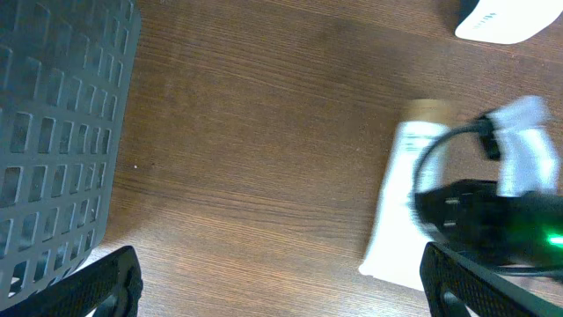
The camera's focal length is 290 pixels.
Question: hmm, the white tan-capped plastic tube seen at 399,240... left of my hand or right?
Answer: Right, I think.

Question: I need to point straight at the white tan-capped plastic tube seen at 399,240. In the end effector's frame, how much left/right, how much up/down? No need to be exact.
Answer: It's 6 in right and 7 in down in the gripper's frame.

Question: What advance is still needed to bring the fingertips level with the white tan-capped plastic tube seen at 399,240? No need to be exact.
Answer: Around 8 in to go.

